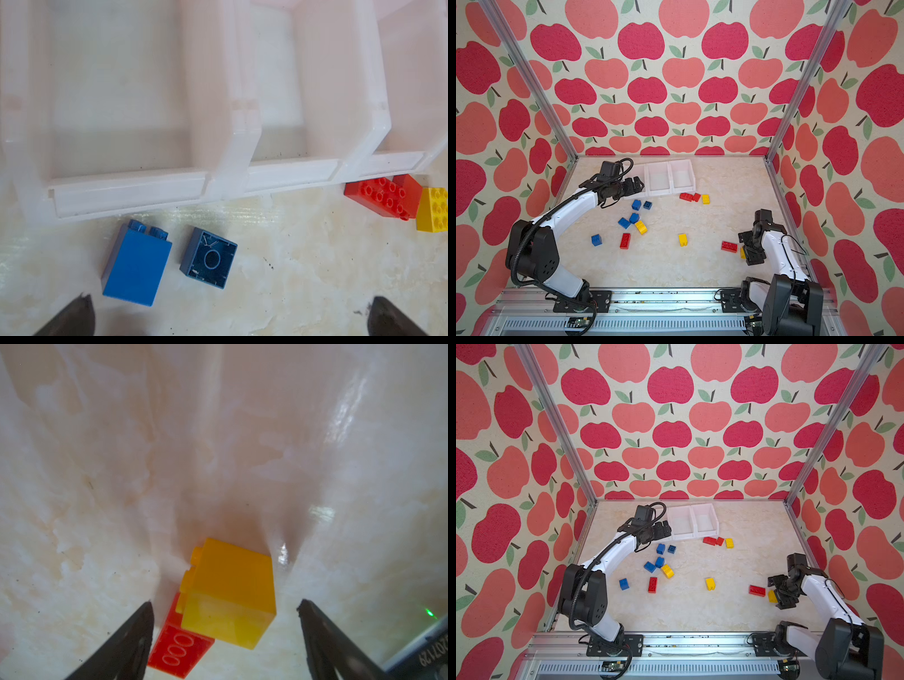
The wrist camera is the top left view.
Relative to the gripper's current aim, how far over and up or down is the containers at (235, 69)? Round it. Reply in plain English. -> Approximately 0 centimeters right and 5 centimeters up.
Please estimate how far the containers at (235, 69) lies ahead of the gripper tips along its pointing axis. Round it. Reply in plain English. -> It's 11 centimeters.
